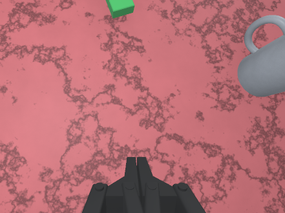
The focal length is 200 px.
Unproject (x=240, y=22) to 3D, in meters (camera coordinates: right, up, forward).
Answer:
(0.162, 0.141, 0.359)

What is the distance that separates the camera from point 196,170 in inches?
11.82

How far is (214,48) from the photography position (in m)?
0.341

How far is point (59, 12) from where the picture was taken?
30.0 centimetres

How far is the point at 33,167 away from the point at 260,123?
34.7cm

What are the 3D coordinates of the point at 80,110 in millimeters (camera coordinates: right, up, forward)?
(-92, -6, 281)

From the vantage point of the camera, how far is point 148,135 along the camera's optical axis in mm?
295

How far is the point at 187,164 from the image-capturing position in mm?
299

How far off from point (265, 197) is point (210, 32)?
26.7 cm

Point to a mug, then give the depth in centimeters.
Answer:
(283,58), 26.1 centimeters

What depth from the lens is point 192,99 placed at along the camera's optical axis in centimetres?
31.8

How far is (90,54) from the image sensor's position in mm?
298

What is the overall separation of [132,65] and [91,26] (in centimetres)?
9.1

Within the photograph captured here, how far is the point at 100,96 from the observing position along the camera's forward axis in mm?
291
